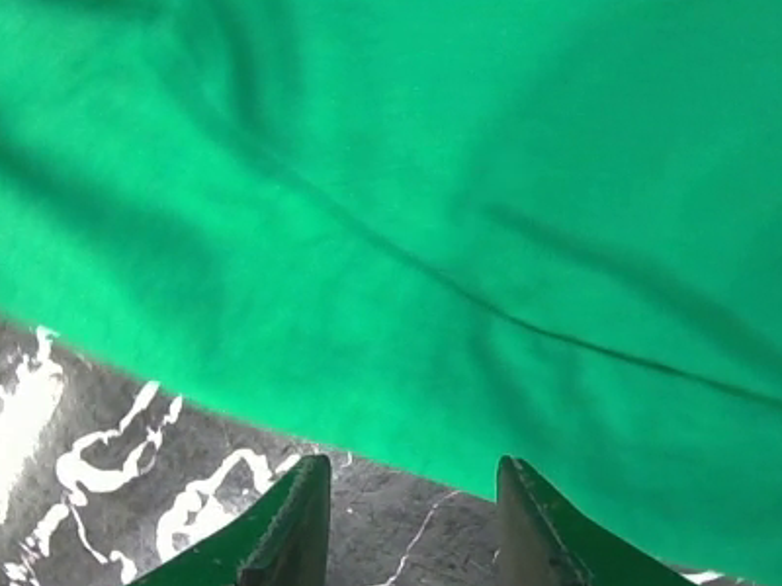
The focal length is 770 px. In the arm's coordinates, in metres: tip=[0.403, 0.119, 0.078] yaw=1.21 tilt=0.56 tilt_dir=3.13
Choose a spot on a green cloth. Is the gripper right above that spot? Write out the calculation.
Green cloth: at (632, 194)
Where the gripper would land: (464, 363)
Error right in the image ≈ 0.041 m
Error up in the image ≈ 0.047 m
Image right, in the arm's axes = (cos(yaw), sin(yaw)) = (cos(1.21), sin(1.21)) = (0.353, 0.936)
Image up, in the arm's axes = (-sin(yaw), cos(yaw)) = (-0.936, 0.353)
Move = error right × image right + error up × image up = 0.041 × (0.353, 0.936) + 0.047 × (-0.936, 0.353) = (-0.030, 0.055) m
New position = tip + move = (0.403, 0.119) + (-0.030, 0.055) = (0.373, 0.174) m
Distance to move = √((-0.030)² + 0.055²) = 0.063 m
Lined up (within 0.02 m)? 0.063 ≥ 0.02, so no
